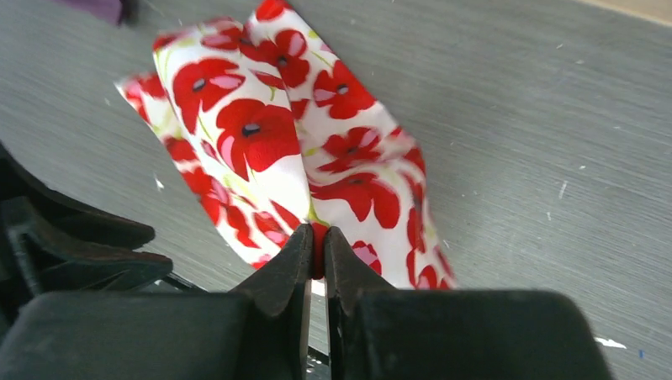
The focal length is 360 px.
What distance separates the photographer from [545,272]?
0.347m

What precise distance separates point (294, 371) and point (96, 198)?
1.657 feet

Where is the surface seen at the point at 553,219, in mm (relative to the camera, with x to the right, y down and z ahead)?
(201, 27, 339)

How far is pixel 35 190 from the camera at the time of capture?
207 millimetres

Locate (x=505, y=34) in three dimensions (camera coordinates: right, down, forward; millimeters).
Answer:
(152, -139, 327)

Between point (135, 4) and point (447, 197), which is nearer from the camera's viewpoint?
point (447, 197)

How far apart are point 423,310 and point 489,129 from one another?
0.343 meters

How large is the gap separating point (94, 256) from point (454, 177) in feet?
0.982

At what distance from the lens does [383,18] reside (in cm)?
34.9

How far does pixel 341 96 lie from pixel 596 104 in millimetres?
226

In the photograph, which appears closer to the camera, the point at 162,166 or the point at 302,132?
the point at 302,132

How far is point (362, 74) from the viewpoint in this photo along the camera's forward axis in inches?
14.22

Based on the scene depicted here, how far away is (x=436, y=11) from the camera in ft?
1.107

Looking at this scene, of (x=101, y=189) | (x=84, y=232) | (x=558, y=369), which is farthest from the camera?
(x=101, y=189)

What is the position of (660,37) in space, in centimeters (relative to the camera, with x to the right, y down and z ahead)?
(26.4, -12.4, 30.2)

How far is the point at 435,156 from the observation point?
0.356m

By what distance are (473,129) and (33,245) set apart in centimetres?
33.9

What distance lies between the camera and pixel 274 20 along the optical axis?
0.364 meters

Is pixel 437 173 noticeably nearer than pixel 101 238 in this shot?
No

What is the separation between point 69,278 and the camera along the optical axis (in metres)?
0.196

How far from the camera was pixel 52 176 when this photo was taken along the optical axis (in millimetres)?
474

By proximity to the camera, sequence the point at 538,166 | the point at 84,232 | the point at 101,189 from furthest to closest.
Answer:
the point at 101,189, the point at 538,166, the point at 84,232
